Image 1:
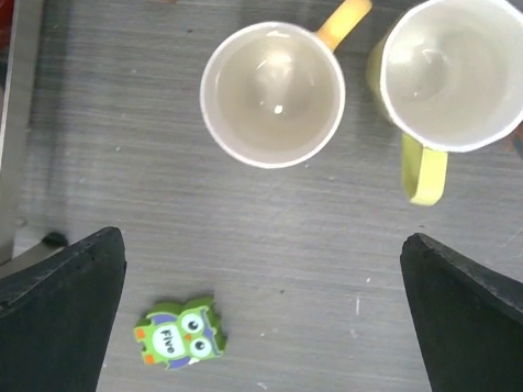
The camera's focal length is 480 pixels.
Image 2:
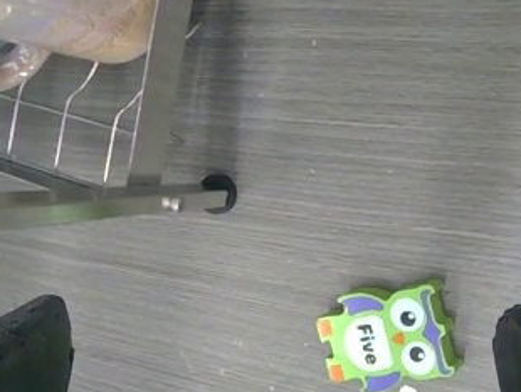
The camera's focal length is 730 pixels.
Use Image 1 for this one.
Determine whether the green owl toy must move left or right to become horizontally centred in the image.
right

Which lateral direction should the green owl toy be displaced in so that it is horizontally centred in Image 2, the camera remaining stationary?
left

